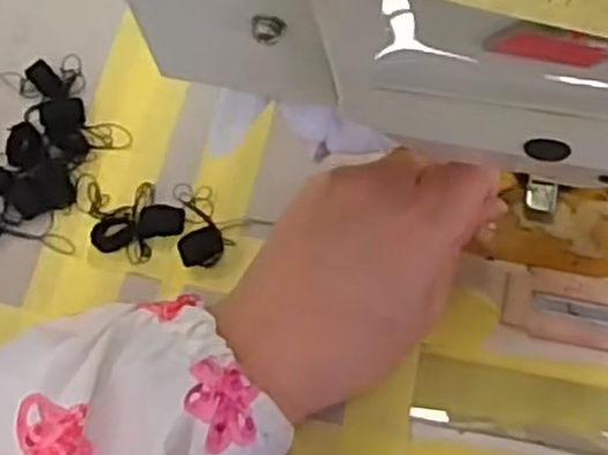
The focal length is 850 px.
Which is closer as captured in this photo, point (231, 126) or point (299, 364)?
point (299, 364)

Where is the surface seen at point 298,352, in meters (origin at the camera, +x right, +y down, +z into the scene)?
(-0.002, 0.038, 0.266)

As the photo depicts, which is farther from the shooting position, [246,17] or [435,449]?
[435,449]

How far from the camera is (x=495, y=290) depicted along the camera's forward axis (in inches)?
12.74

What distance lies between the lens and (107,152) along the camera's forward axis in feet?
1.162

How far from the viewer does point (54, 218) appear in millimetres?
346

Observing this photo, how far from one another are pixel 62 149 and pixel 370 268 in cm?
15.6

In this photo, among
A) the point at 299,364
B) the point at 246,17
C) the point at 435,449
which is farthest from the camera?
the point at 435,449

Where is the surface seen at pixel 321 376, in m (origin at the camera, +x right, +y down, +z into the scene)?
(0.006, 0.046, 0.267)

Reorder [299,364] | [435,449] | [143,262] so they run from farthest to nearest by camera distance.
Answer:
1. [143,262]
2. [435,449]
3. [299,364]

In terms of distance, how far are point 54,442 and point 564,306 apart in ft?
0.611

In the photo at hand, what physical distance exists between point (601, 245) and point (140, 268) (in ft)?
0.596

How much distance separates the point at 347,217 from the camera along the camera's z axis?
0.879 ft

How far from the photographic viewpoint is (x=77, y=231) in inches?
13.54

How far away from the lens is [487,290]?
1.061 feet

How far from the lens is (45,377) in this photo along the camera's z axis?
260 millimetres

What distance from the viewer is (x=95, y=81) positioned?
1.201ft

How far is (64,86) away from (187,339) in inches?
5.90

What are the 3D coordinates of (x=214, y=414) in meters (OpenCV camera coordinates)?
(-0.026, 0.054, 0.254)

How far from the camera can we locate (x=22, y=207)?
347 millimetres

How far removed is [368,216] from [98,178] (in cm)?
13.5

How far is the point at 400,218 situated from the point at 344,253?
2.1 centimetres

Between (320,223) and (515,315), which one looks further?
(515,315)
